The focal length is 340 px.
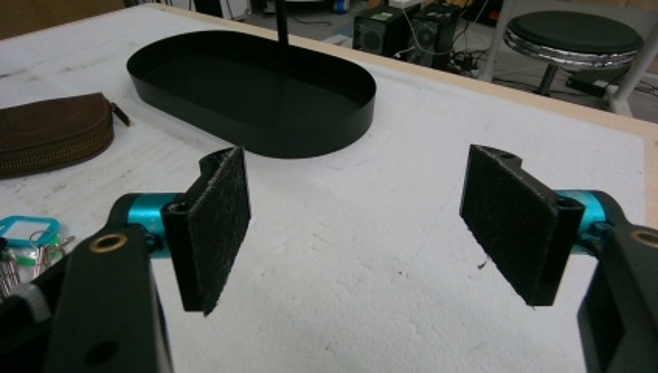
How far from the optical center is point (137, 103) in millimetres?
363

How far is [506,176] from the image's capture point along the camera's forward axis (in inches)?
3.47

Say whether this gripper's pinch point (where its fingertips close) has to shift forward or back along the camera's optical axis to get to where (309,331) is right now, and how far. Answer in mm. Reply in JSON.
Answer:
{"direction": "forward", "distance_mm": 67}

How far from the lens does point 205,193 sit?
0.083m

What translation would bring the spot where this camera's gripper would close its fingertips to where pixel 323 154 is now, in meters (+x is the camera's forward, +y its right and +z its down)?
(0.179, -0.013, -0.033)

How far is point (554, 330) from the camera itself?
17.9 centimetres

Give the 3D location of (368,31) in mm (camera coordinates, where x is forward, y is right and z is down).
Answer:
(1527, 181, -699)

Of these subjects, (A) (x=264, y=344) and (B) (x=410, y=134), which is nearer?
(A) (x=264, y=344)

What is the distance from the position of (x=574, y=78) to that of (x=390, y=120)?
6.172 feet

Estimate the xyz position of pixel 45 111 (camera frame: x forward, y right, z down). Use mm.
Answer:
(300, -253, -67)

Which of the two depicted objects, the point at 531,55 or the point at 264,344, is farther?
the point at 531,55

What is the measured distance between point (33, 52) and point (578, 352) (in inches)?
26.74

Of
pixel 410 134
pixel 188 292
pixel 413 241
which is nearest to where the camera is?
pixel 188 292

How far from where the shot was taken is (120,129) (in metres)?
0.324

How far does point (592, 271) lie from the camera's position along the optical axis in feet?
0.674

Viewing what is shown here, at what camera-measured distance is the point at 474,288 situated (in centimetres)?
19.8

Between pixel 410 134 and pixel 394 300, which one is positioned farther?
pixel 410 134

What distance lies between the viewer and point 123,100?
37.0 cm

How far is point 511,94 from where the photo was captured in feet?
1.227

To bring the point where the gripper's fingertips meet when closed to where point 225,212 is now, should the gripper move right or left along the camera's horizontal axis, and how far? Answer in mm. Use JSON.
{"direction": "left", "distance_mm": 38}

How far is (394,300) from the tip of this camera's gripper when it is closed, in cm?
10.3

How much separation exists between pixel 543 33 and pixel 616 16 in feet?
2.553

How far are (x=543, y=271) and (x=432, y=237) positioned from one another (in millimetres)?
153

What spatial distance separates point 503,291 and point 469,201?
0.117m

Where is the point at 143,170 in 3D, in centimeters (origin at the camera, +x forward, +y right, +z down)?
(28.0, -15.4, -1.3)

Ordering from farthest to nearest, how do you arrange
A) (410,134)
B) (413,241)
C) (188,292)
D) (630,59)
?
(630,59) > (410,134) > (413,241) > (188,292)

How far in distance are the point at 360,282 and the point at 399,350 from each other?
43mm
